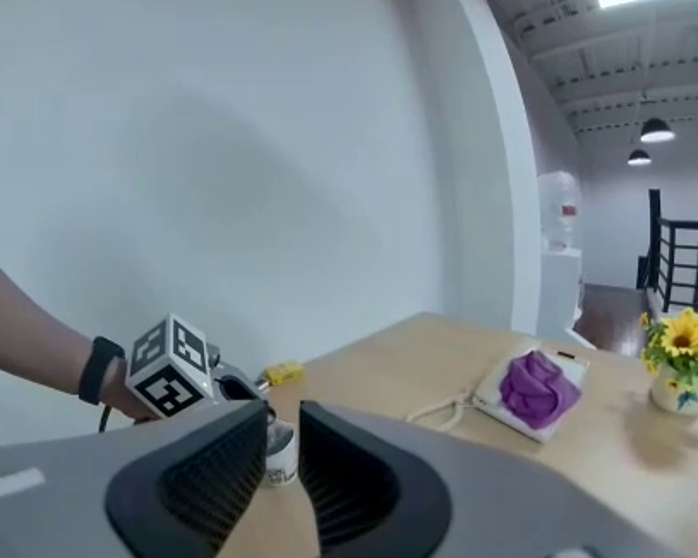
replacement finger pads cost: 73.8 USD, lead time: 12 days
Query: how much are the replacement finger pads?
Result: The replacement finger pads cost 73.8 USD.
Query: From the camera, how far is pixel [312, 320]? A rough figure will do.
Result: 716 millimeters
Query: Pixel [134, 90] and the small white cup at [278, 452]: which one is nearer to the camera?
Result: the small white cup at [278, 452]
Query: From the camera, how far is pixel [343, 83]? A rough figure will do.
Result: 716 millimeters
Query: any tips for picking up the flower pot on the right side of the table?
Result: Grip it gently around the pot rather than by the flowers, and keep it upright.
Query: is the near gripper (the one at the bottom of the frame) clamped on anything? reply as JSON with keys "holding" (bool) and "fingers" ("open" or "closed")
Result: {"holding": false, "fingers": "open"}
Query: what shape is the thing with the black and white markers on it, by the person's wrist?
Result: It's a cube.
